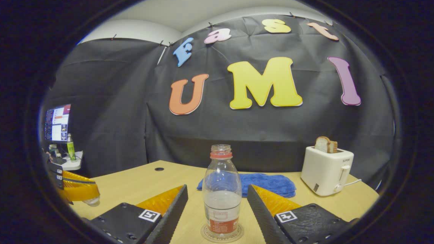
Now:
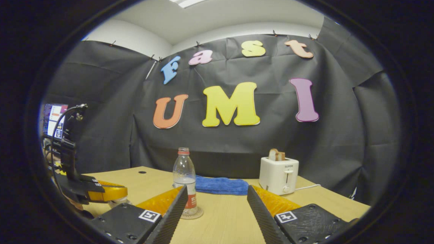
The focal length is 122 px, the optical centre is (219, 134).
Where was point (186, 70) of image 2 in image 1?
[202, 50]
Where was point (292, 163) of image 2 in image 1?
[349, 156]
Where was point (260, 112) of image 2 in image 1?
[301, 91]
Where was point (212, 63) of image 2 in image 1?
[233, 39]
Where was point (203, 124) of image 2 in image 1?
[231, 106]
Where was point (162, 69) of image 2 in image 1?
[174, 52]
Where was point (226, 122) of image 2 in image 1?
[261, 103]
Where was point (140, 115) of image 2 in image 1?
[154, 102]
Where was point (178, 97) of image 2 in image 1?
[197, 78]
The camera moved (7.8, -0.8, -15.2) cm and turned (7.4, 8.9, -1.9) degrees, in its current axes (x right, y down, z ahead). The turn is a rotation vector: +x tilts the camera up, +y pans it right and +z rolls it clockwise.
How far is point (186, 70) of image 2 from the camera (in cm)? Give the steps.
Match in image 1: (202, 50)
Lens distortion: too large to triangulate
Estimated depth ≈ 102.1 cm
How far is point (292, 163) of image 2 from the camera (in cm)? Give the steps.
Match in image 1: (349, 156)
Lens distortion: too large to triangulate
Estimated depth ≈ 39.4 cm
